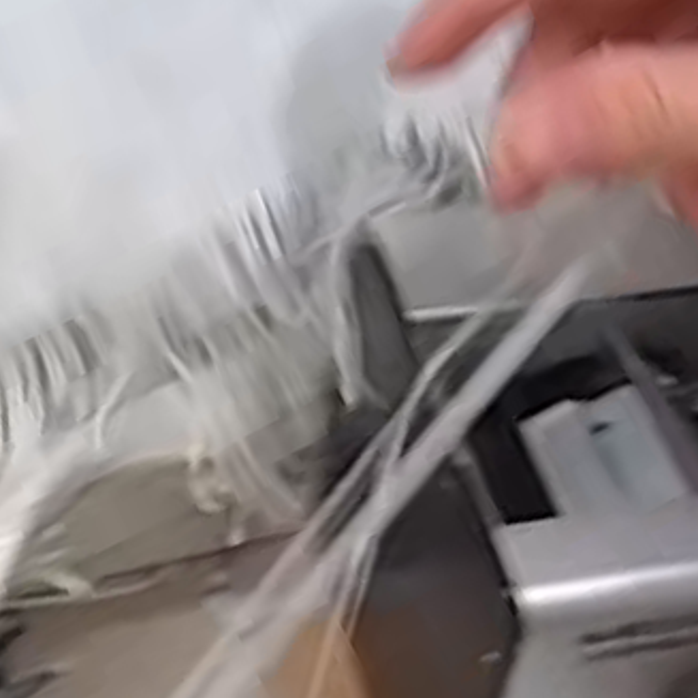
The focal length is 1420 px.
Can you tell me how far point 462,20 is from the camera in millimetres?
287

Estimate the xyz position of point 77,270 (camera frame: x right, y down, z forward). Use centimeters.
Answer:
(-7.6, -2.2, 39.1)

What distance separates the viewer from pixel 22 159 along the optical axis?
1.274 ft

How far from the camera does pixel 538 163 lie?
0.259 meters

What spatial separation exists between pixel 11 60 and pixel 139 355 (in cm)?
9.0

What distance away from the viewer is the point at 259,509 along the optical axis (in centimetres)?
40.4

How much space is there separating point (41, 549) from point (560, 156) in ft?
0.583

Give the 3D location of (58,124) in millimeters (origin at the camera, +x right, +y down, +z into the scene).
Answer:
(-80, -62, 385)

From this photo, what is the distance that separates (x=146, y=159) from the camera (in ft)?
1.250

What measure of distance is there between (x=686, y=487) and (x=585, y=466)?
26 millimetres

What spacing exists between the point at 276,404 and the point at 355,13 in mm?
115

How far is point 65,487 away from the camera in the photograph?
1.198ft

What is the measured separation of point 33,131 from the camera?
38.7 cm

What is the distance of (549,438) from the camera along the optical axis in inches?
14.70

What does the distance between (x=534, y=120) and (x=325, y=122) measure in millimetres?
122

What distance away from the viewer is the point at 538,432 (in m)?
0.374

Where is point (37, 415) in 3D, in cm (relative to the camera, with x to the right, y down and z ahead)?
(-9.0, 1.9, 40.4)

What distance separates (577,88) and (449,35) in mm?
41
